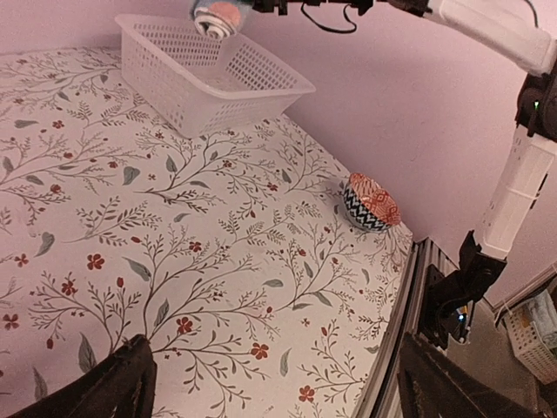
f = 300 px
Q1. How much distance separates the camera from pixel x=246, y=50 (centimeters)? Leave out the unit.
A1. 62.3

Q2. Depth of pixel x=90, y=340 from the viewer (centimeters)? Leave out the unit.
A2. 17.9

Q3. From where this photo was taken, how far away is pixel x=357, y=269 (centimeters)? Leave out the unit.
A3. 41.5

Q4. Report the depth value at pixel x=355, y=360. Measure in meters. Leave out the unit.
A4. 0.296

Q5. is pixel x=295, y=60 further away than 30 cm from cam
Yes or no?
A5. yes

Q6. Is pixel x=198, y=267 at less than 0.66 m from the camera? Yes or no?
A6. yes

